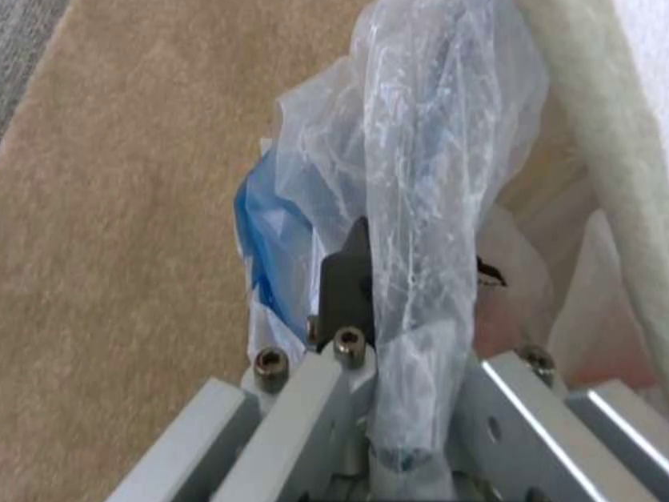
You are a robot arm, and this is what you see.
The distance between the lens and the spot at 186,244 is 43 centimetres.
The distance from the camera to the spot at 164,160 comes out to 46 centimetres.
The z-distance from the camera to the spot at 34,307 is 38 centimetres.
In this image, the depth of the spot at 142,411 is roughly 38 centimetres.
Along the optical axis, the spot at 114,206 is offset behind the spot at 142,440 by 6 centimetres.
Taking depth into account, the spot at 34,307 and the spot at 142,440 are 15 centimetres apart.
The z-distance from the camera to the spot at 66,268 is 40 centimetres.
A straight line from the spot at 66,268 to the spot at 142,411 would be 14 centimetres long.
